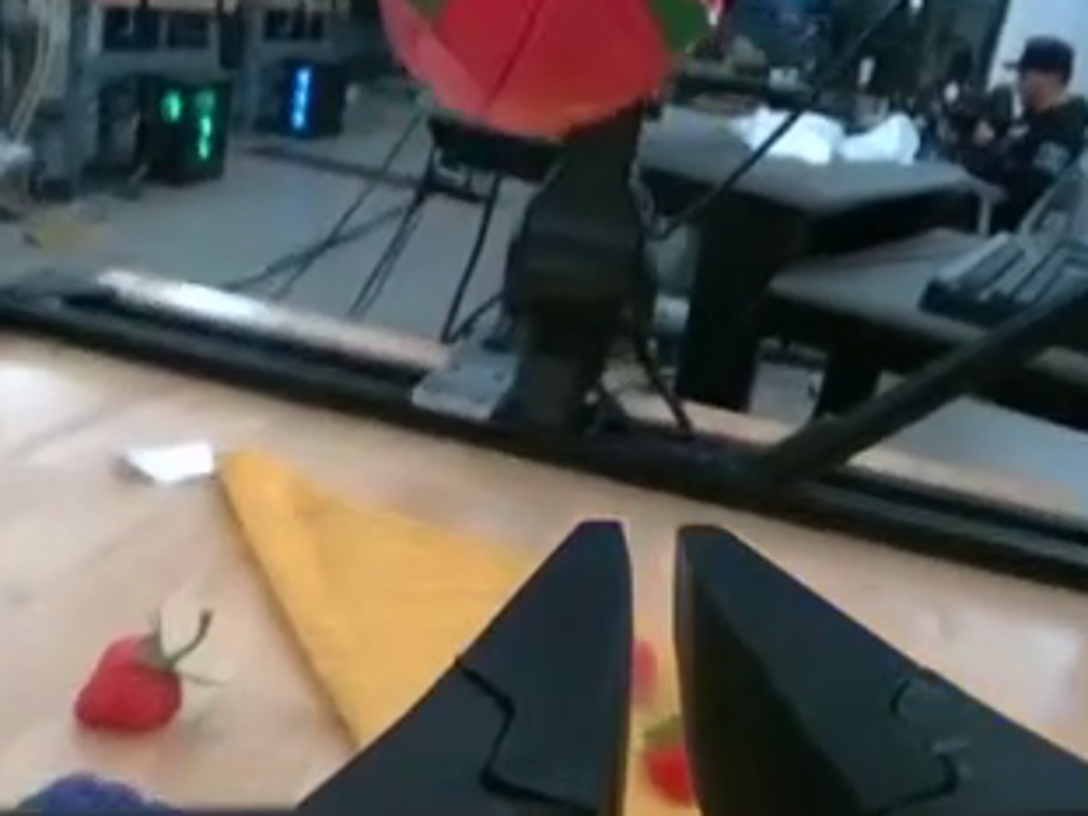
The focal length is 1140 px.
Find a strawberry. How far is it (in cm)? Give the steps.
Pixel: (131, 695)
Edge pixels: (103, 654), (182, 683)
Size in pixels = √((182 - 103)² + (683 - 654)²) = 84 px
Real size ≈ 2.9 cm
Distance from the camera = focal length · real size / size in pixels = 1140 · 2.9 / 84 = 39.4 cm
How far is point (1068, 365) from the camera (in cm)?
88.6
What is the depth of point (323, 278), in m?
3.54
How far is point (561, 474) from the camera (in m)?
0.68
